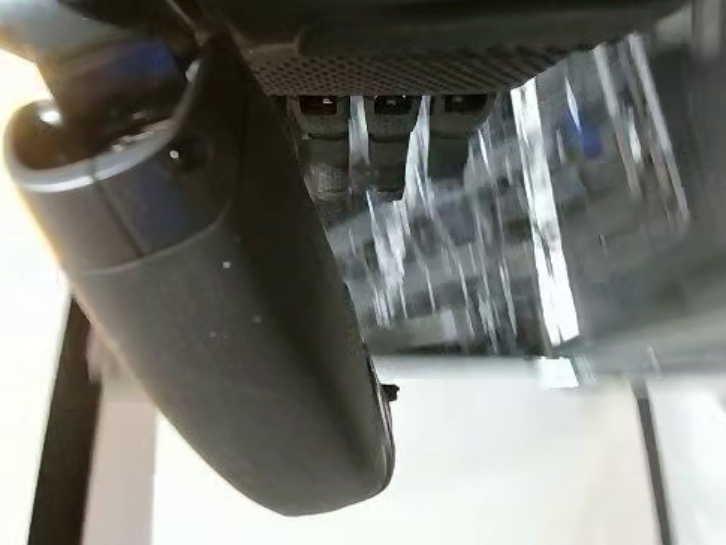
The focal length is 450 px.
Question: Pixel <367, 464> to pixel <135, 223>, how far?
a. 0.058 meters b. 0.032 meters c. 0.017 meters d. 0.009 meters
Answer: a.

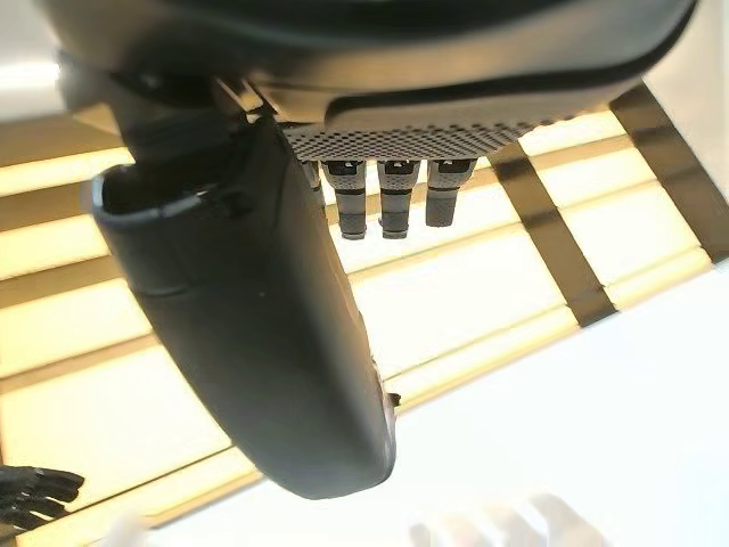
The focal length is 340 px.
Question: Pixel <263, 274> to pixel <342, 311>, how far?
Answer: 0.022 meters

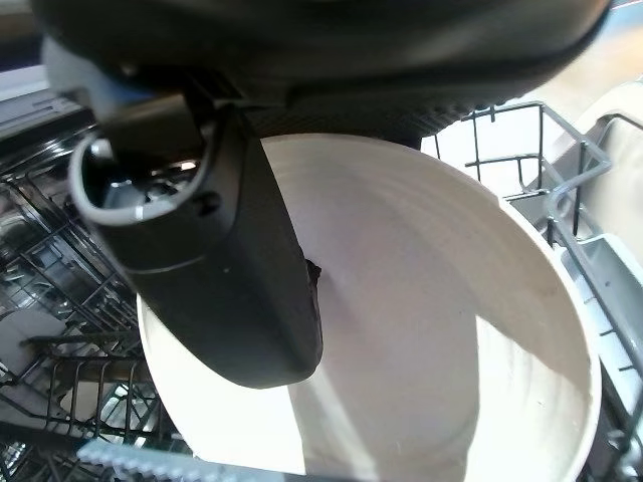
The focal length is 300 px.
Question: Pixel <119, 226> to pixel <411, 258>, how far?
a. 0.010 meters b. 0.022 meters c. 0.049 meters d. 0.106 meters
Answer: d.

